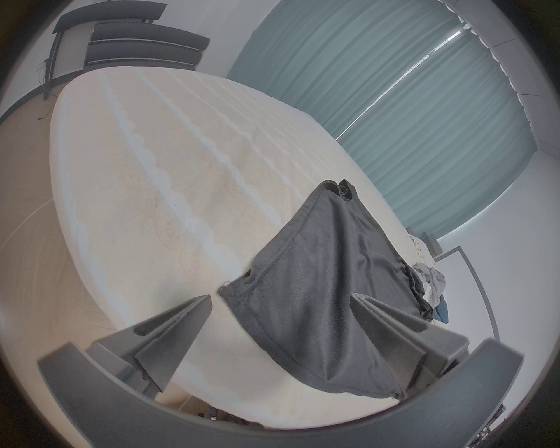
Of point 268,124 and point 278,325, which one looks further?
point 268,124

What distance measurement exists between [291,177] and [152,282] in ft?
0.711

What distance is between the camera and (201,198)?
0.392ft

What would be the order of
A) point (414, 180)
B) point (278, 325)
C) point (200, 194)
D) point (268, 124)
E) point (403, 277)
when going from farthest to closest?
point (414, 180), point (403, 277), point (268, 124), point (200, 194), point (278, 325)

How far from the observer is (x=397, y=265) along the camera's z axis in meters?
0.351

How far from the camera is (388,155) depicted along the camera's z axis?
1213mm

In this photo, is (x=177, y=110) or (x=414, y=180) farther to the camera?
(x=414, y=180)

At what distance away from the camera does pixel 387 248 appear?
365 millimetres

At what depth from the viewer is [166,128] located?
12.8 centimetres

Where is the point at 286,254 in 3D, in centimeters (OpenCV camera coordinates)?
(0.7, 2.9, 14.1)

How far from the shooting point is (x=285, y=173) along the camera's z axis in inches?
9.00

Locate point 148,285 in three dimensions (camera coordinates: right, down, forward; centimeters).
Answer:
(-7.7, 3.6, 6.8)

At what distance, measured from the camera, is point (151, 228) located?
0.083 m

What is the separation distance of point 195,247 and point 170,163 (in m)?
0.084

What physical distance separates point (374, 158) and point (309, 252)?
162.4 cm

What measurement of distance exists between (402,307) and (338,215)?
0.279 metres

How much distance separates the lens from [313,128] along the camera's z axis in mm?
714

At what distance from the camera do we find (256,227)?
141 mm

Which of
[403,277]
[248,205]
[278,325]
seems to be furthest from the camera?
[403,277]

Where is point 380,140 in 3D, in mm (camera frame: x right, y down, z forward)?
(992, -812, 1181)

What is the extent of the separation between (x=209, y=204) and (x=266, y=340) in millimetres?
114

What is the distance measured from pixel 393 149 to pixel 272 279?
1717mm

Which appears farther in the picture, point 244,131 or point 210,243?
point 244,131
